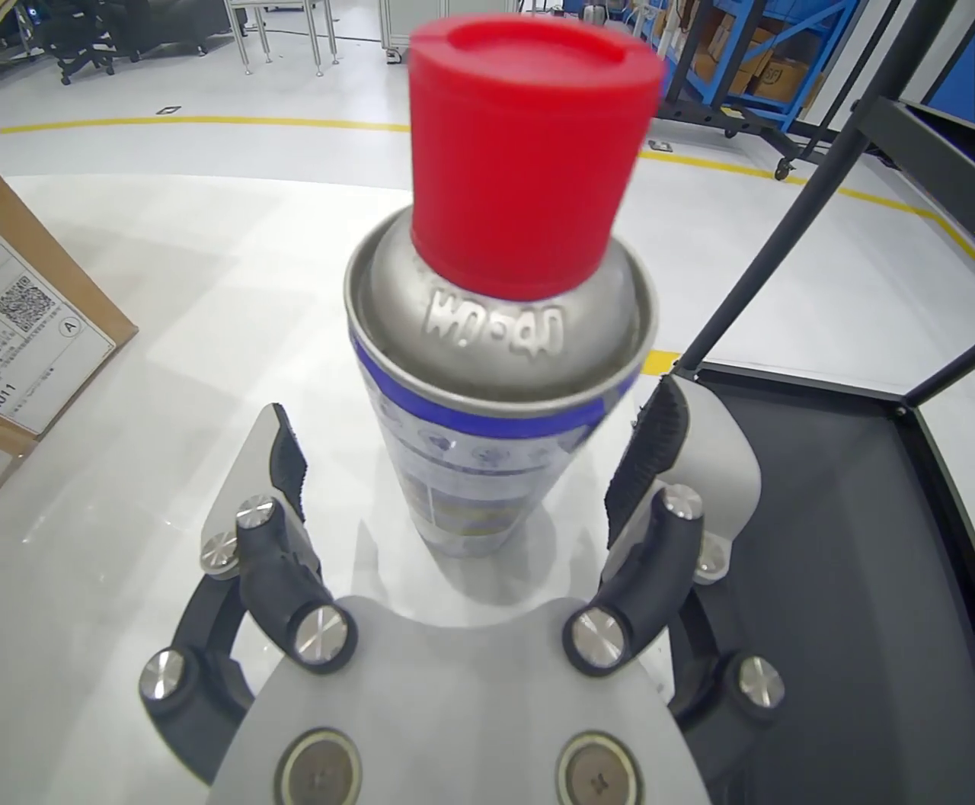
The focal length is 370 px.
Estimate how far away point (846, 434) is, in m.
0.480
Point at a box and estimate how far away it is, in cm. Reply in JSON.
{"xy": [780, 79], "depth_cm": 233.4}
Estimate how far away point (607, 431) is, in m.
0.229
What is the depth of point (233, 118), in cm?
212.0
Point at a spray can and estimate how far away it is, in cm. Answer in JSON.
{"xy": [503, 322], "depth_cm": 6.7}
